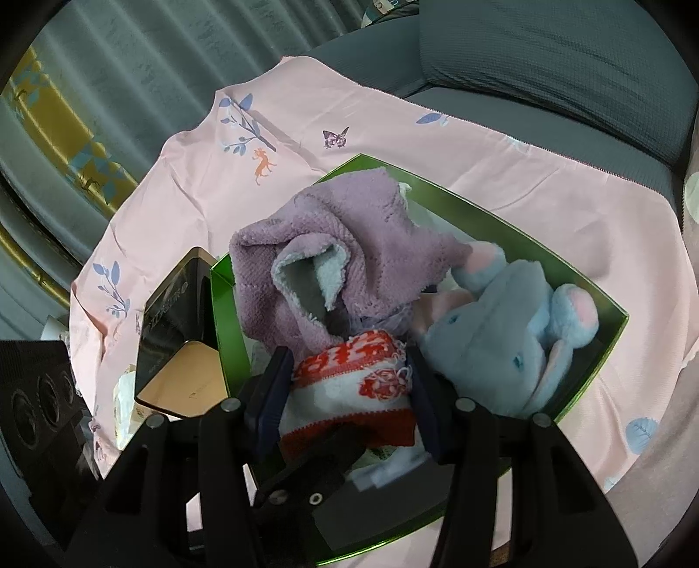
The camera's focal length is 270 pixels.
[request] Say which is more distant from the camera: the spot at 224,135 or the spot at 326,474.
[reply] The spot at 224,135.
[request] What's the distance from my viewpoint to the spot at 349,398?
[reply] Around 9.6 cm.
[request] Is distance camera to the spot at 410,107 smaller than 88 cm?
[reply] Yep.
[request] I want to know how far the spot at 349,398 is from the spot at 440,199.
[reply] Around 15.5 cm.
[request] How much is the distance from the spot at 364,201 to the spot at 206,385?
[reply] Around 21.0 cm.
